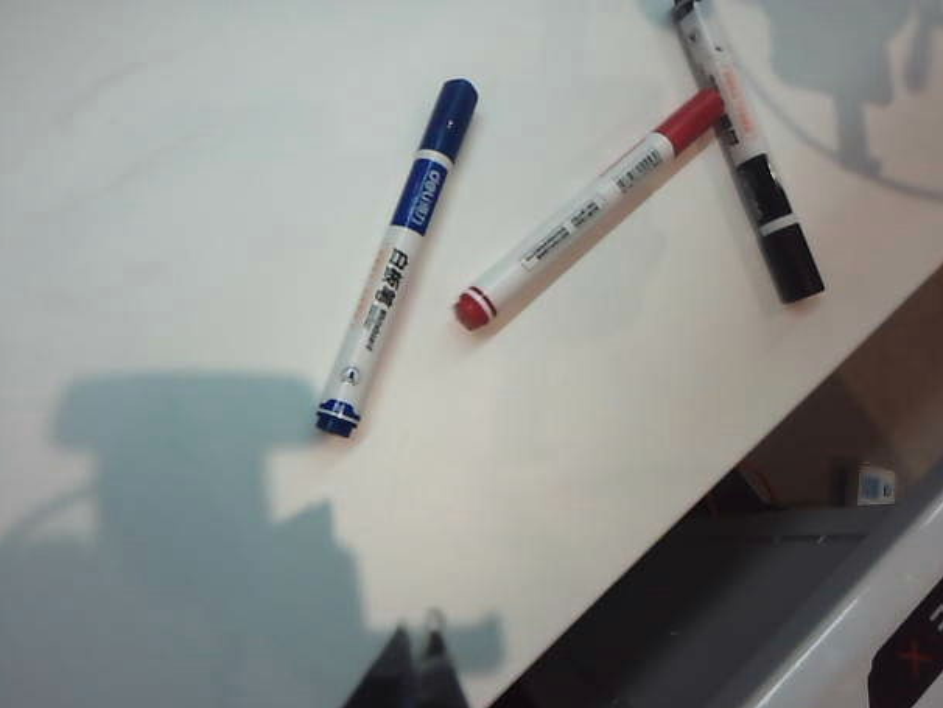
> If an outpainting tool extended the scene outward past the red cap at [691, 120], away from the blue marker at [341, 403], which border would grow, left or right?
right
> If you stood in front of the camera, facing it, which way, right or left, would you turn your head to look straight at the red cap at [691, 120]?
left
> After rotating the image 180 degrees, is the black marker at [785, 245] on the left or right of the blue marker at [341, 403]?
left
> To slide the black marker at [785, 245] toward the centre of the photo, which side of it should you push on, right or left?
right
